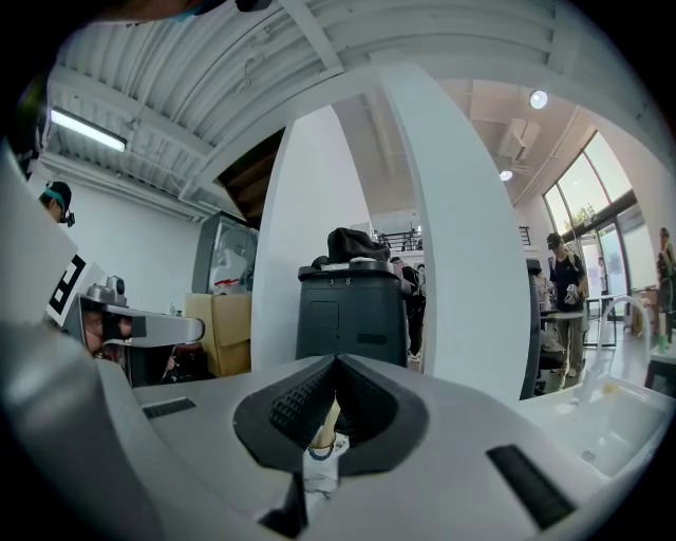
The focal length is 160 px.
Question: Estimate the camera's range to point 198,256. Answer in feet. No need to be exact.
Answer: 5 ft

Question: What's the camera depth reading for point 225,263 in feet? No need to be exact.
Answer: 4 ft

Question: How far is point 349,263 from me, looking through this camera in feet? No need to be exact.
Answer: 2 ft

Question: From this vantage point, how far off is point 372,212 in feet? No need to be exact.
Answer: 22 ft

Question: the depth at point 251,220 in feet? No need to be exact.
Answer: 7 ft

